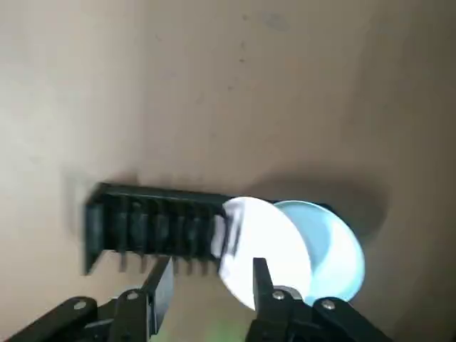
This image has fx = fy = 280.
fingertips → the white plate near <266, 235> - 29.2 centimeters.
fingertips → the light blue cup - 33.5 centimeters.
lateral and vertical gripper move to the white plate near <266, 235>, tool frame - 6.7 centimeters right; 7.8 centimeters down.
